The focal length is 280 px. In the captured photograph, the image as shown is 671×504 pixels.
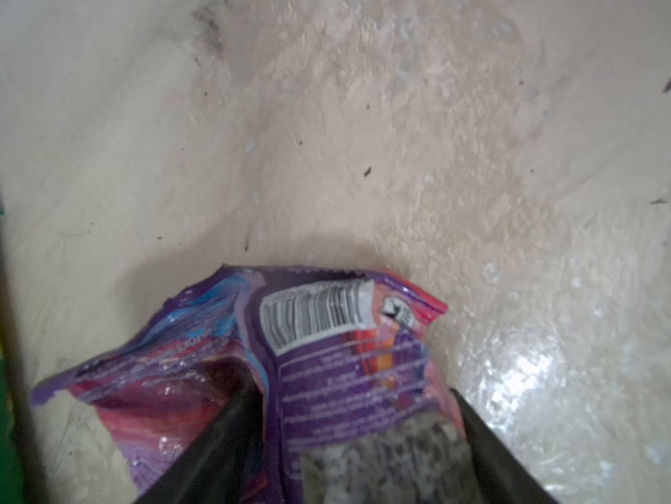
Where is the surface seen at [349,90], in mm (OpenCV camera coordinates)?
(6, -56, 104)

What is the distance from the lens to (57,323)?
12.3 centimetres

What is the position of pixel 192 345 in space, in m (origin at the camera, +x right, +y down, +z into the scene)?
(-0.043, 0.026, 0.087)

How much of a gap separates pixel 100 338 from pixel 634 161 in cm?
20.5

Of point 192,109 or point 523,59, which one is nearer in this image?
point 523,59

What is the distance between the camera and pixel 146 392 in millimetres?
88

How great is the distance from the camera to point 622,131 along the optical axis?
0.089 meters

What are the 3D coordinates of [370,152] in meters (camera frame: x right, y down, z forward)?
(0.013, -0.034, 0.102)

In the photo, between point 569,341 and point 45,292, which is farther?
point 45,292

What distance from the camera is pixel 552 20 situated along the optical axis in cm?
9.3

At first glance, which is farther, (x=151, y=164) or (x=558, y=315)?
(x=151, y=164)

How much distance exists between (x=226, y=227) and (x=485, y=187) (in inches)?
3.76

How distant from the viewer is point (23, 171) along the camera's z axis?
12.7cm

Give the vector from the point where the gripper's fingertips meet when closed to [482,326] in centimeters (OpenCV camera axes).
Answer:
(4.7, -2.6, 0.0)

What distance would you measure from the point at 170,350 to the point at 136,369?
0.039 feet

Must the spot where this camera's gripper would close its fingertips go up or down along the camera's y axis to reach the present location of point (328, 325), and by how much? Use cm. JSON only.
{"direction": "up", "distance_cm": 3.3}

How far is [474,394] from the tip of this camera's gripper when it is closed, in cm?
4.5

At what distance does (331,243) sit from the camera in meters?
0.104

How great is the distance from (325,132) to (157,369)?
91 mm

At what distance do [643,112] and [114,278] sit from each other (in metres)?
0.200

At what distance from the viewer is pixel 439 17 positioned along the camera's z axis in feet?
0.325

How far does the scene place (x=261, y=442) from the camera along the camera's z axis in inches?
3.40

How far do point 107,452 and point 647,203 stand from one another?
0.214 meters

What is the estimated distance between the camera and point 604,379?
88 millimetres

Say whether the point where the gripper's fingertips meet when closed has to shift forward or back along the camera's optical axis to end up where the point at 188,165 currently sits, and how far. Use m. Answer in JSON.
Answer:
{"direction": "forward", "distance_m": 0.019}
